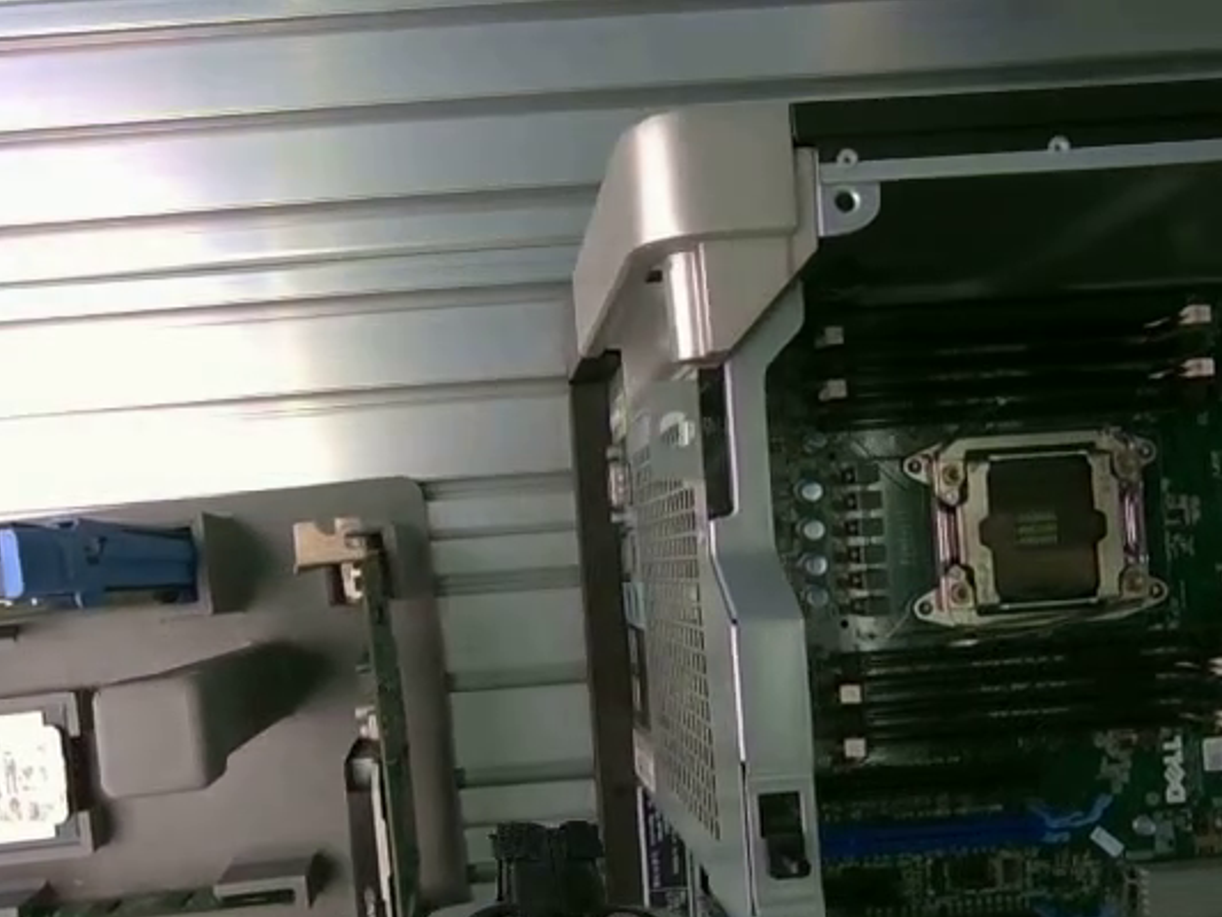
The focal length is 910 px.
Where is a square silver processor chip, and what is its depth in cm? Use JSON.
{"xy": [1037, 512], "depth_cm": 35.3}
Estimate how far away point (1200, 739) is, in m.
0.356
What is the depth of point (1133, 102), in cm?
20.9
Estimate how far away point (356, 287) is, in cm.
37.6
